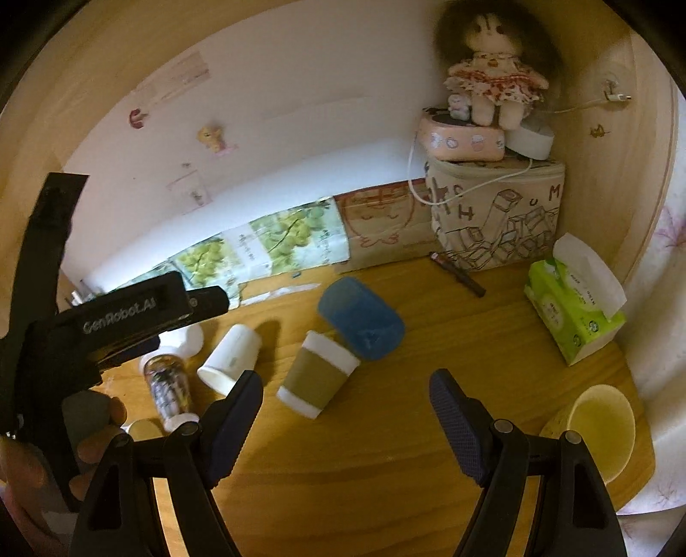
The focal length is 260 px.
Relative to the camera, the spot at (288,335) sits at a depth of 37.8 centimeters.
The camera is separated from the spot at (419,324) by 33.5 centimeters.
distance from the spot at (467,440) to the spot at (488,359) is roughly 24.2 centimeters
